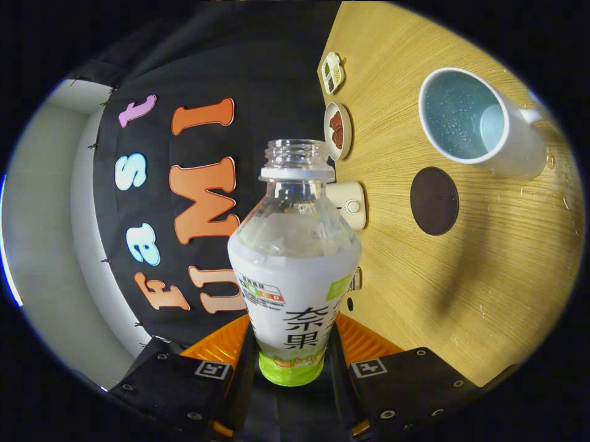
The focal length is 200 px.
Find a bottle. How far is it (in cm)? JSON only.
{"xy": [294, 258], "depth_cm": 7.2}
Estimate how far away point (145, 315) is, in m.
0.853
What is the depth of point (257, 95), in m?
0.608
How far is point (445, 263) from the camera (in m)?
0.187
